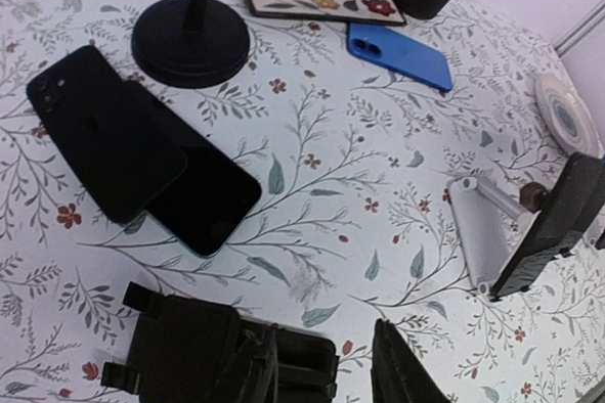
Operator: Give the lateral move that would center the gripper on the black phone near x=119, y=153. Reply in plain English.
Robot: Looks like 14.2cm left.
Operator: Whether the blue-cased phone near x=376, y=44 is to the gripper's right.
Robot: yes
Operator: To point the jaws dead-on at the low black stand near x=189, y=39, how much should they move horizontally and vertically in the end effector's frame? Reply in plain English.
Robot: Adjust 11.8cm left and 6.5cm up.
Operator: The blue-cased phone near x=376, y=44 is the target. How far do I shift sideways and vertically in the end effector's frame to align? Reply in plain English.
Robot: It's 5.9cm right and 4.4cm up.
